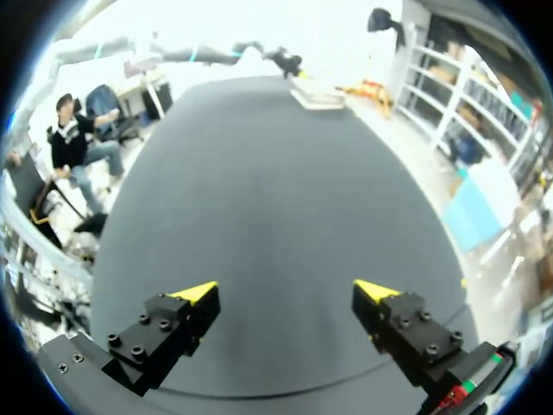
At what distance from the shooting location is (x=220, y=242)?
0.839 ft

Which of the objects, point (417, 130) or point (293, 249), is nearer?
point (293, 249)

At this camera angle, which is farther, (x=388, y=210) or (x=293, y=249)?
(x=388, y=210)

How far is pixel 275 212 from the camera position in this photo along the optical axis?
0.289m

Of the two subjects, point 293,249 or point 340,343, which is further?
point 293,249

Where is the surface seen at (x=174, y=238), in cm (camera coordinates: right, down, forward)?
(-16.0, 4.6, 25.7)

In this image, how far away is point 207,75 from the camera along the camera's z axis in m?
2.067

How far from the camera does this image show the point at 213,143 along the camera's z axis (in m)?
0.407

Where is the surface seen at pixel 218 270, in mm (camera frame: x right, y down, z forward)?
(-78, 83, 230)

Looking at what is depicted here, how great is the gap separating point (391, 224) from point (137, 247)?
0.436 m

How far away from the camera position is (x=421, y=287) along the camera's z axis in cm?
20.5

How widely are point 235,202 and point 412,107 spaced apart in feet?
13.693

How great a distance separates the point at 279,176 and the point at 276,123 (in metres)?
0.209

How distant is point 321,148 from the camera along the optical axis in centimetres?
39.9

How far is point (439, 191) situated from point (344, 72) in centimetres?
229.8

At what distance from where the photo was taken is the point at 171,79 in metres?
1.969

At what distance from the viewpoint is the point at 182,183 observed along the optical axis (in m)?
0.328

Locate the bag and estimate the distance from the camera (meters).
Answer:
(318, 95), 0.524 meters
